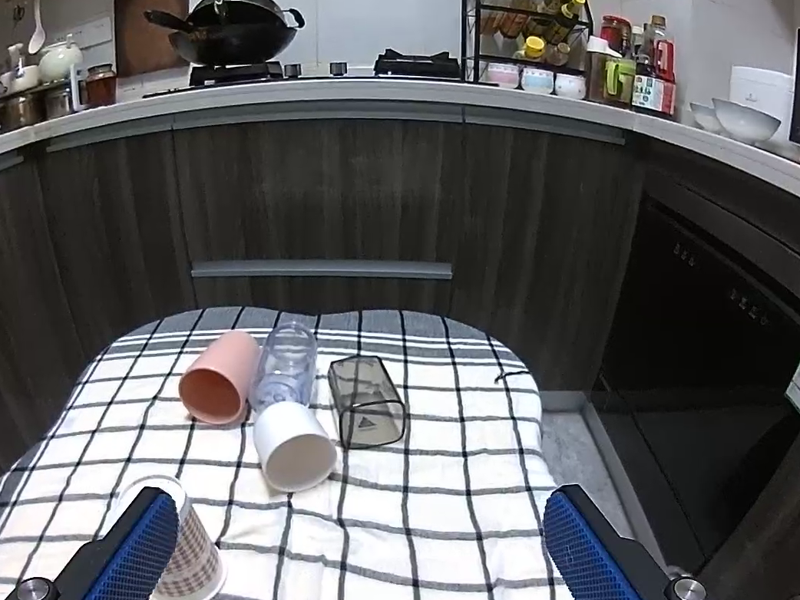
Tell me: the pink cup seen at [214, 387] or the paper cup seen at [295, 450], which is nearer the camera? The paper cup, by the look of it.
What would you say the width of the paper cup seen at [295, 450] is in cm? 6.1 cm wide.
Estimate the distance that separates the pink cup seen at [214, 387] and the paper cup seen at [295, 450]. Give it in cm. Approximately 15.9 cm.
